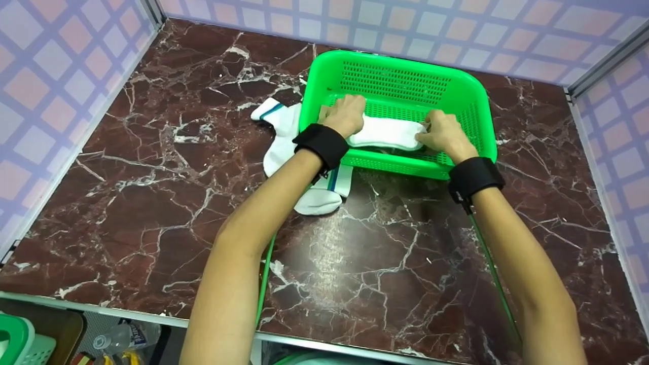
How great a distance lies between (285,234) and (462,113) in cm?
47.6

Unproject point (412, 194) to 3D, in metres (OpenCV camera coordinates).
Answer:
(0.180, 0.013, 0.557)

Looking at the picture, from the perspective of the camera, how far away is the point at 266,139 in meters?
0.59

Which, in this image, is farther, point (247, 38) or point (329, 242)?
point (247, 38)

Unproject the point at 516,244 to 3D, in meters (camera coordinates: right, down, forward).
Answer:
(0.255, 0.076, 0.357)

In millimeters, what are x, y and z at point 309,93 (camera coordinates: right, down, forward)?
(-35, -187, 527)

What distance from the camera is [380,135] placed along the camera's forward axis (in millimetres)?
558

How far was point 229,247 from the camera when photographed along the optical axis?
1.007ft

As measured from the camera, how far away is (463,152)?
1.413 ft

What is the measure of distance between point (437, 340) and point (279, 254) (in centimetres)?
30.2

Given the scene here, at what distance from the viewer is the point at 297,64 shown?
0.69 meters

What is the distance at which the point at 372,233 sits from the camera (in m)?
0.51

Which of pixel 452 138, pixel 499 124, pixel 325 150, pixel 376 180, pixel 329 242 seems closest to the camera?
pixel 325 150

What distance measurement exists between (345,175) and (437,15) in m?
0.48

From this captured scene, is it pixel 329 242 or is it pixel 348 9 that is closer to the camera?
pixel 329 242

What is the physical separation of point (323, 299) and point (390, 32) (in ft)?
2.25

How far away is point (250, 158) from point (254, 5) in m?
0.44

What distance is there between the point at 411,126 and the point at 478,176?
0.21m

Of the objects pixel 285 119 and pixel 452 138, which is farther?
pixel 285 119

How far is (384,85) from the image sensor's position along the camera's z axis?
0.63m

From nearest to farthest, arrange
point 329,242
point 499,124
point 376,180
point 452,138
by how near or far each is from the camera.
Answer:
point 452,138, point 329,242, point 376,180, point 499,124

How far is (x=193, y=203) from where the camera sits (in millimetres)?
505

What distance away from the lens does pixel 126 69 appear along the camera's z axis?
69.2 centimetres
